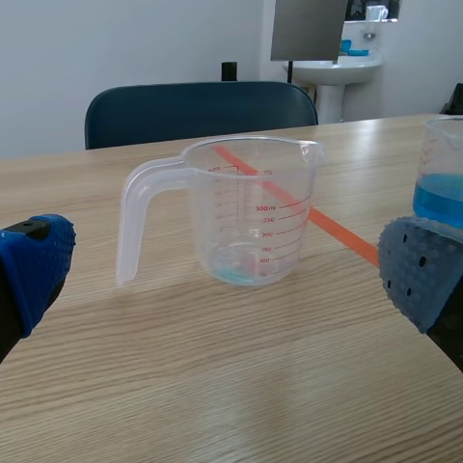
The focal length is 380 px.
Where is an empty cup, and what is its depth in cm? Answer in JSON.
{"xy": [250, 210], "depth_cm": 23.0}
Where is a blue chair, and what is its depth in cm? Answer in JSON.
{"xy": [197, 108], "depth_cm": 70.3}
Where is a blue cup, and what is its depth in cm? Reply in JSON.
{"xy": [461, 189], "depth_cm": 30.0}
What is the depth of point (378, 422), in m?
0.173
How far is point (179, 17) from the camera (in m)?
1.834
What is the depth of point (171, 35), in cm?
183.8
